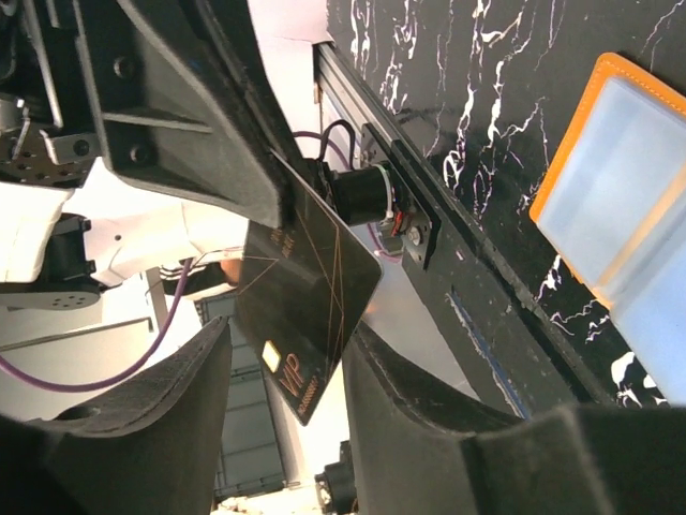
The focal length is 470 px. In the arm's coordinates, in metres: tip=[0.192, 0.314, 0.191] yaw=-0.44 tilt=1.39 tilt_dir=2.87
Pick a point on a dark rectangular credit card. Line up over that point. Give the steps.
Dark rectangular credit card: pixel (311, 274)
Spot straight below the gripper: (289, 321)
Error right in the image ≈ -0.004 m
Error up in the image ≈ 0.020 m
Image right, in the arm's axes = (cos(yaw), sin(yaw)) = (cos(-0.44), sin(-0.44)) = (0.905, -0.426)
Image up, in the arm's axes = (-sin(yaw), cos(yaw)) = (0.426, 0.905)
Move = error right × image right + error up × image up = -0.004 × (0.905, -0.426) + 0.020 × (0.426, 0.905) = (0.005, 0.020) m
Goal = tip + move = (0.192, 0.314) + (0.005, 0.020) = (0.197, 0.334) m
Distance to move = √(0.005² + 0.020²) = 0.021 m
Lined up before the move (within 0.02 m)? 0.021 ≥ 0.02, so no
